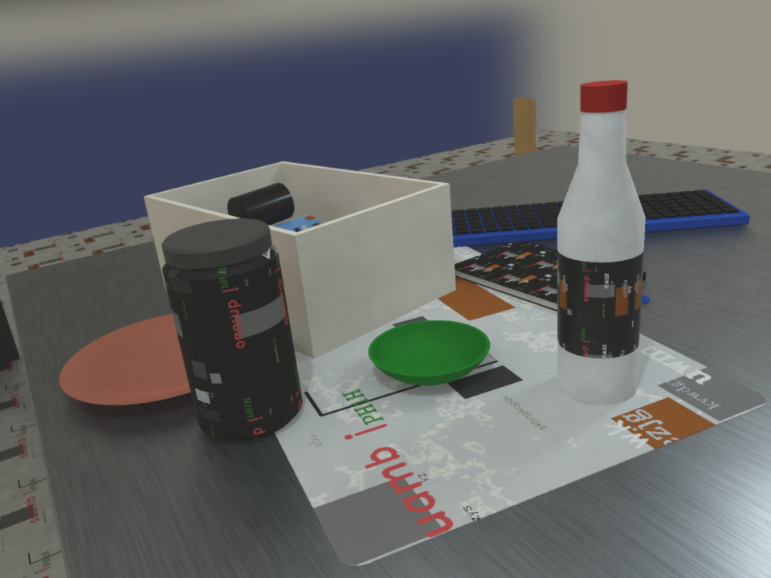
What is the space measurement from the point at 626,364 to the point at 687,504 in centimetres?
11.9

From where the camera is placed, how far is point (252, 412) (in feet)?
1.615

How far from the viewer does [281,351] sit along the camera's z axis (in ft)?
1.628

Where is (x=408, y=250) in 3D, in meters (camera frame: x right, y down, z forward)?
(0.023, -0.039, 0.677)

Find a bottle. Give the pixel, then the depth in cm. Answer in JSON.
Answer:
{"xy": [600, 258], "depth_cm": 46.2}

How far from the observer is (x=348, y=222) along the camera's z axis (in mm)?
615

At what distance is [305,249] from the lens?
1.925ft

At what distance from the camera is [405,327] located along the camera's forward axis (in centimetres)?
61.3

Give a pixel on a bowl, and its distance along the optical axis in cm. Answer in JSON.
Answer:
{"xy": [429, 352], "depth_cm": 60.3}

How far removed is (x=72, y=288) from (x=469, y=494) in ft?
2.149

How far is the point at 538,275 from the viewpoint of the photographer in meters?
0.733

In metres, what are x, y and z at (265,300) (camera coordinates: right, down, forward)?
(-0.085, 0.008, 0.475)

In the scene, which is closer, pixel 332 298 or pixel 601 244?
pixel 601 244

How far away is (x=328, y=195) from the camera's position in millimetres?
847

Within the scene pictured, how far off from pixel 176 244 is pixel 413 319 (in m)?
0.284

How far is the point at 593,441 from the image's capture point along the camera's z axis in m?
0.465

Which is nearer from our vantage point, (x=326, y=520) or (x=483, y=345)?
(x=326, y=520)

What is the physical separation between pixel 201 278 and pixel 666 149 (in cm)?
552.1

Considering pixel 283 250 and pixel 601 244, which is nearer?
pixel 601 244
